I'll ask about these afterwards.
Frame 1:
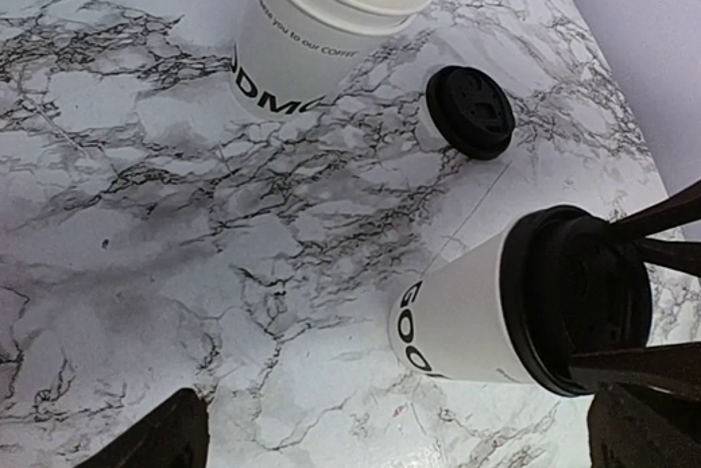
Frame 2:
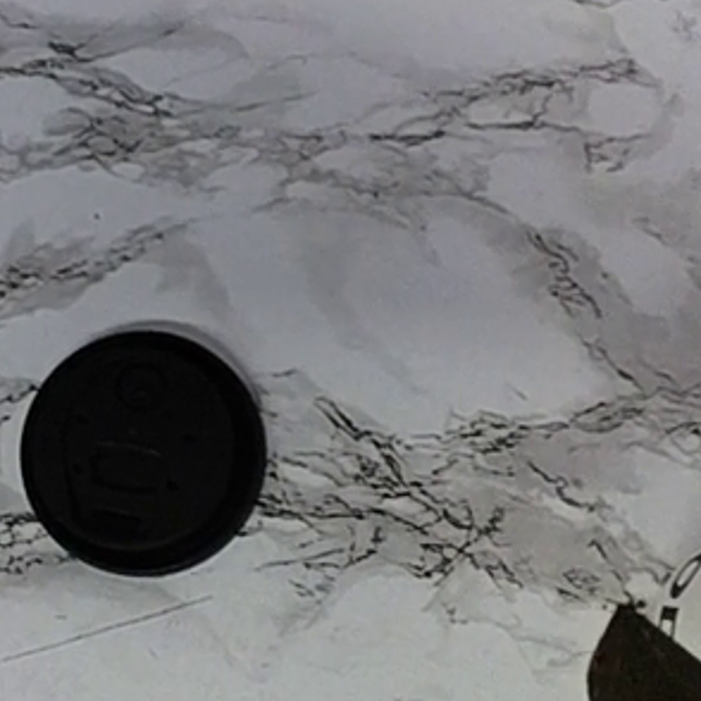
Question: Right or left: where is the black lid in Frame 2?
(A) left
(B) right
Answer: A

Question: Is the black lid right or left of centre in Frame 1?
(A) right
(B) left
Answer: A

